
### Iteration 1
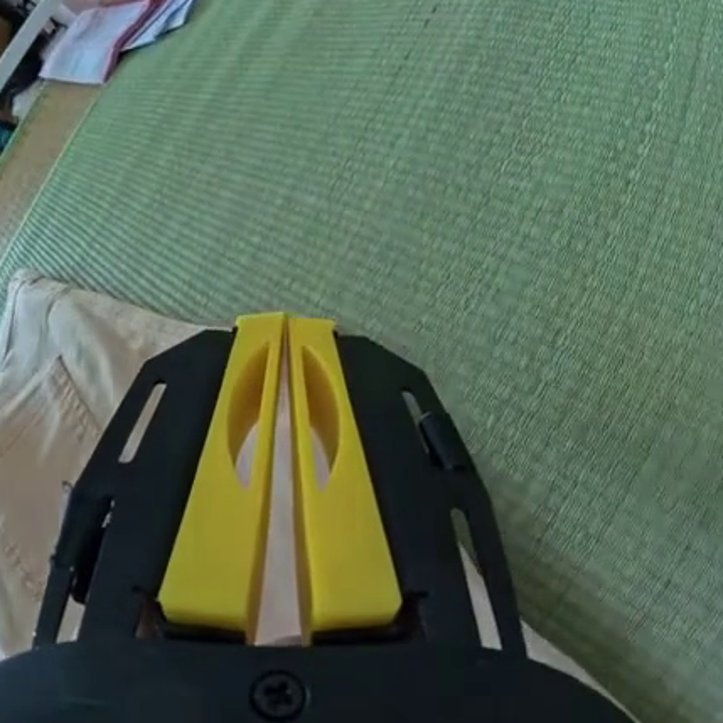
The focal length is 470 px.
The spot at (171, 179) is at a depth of fifty centimetres.

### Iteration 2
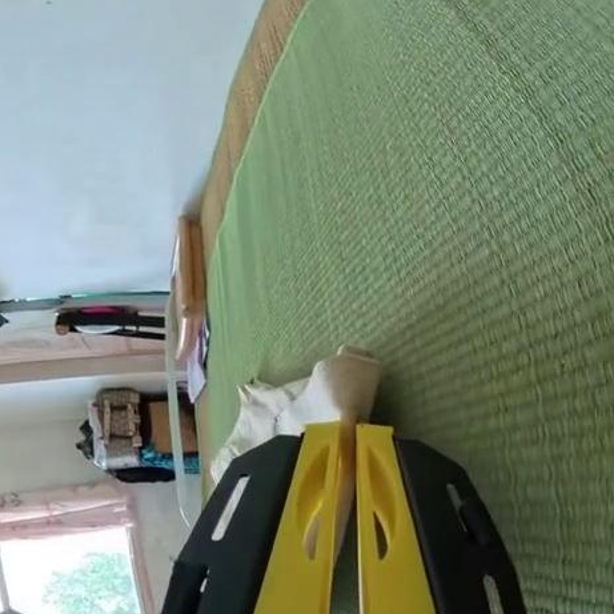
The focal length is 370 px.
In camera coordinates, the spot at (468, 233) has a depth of twenty-six centimetres.
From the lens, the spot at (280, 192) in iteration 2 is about sixty-eight centimetres away.
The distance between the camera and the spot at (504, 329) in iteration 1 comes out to thirty centimetres.
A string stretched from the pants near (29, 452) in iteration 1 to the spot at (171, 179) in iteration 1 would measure thirty-six centimetres.
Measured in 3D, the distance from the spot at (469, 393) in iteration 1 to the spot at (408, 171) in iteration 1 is eighteen centimetres.
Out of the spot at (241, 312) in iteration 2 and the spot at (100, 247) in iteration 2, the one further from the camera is the spot at (100, 247) in iteration 2.
